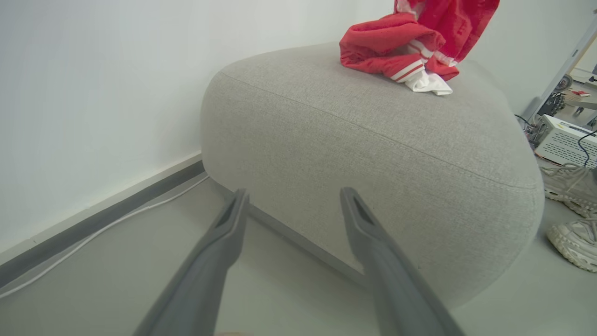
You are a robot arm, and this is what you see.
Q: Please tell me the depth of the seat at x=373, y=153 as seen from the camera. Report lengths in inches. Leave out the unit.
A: 11.4
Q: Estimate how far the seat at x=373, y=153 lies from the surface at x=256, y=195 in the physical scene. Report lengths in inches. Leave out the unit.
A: 9.2
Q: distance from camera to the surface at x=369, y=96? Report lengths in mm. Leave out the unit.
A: 325
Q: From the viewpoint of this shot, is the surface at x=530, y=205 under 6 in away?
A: no
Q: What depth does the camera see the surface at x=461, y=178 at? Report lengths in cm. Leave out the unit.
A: 25.6
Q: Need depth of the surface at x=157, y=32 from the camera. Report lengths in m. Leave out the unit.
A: 0.413
